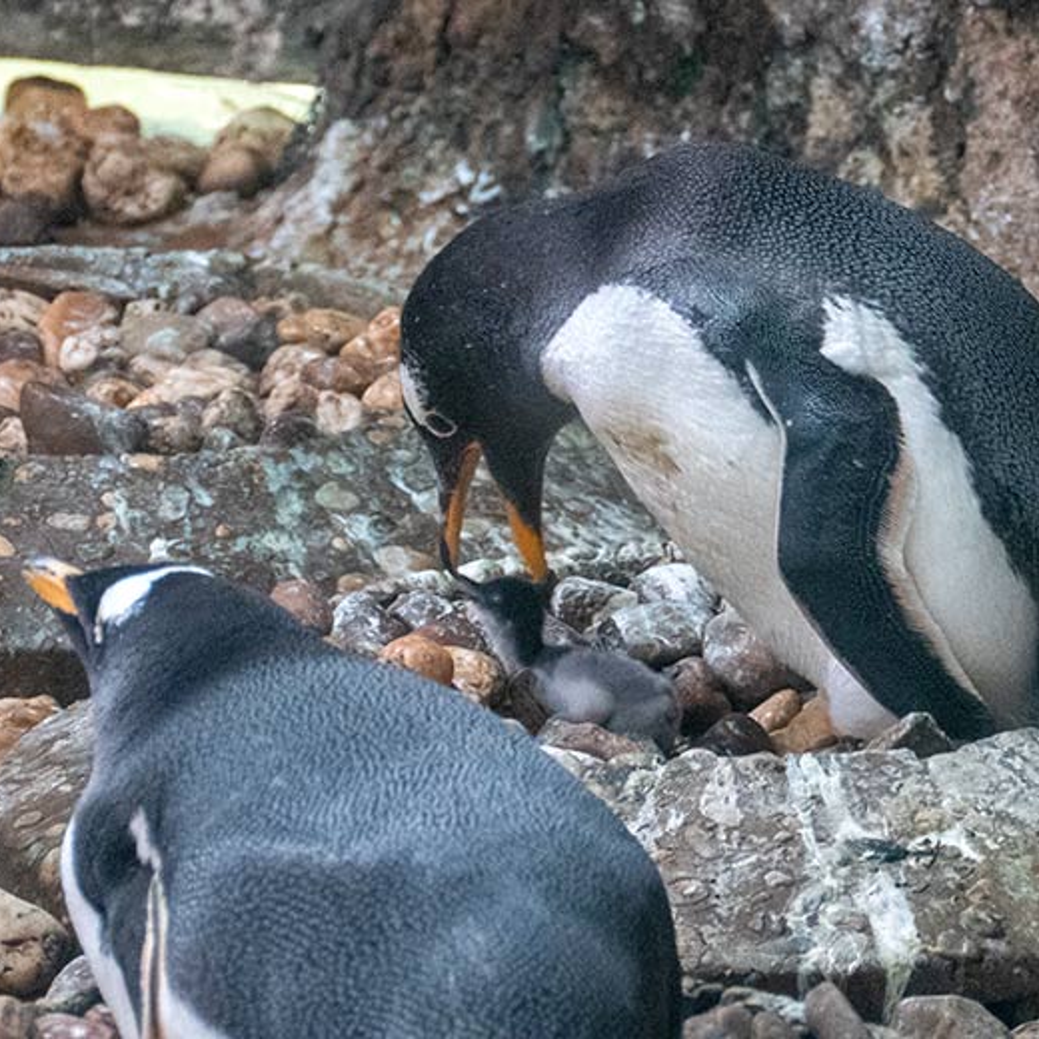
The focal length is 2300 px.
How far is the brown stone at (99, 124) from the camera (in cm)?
715.2
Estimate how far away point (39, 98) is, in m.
7.55
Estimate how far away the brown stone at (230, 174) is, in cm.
681.2
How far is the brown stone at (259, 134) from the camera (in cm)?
704.3
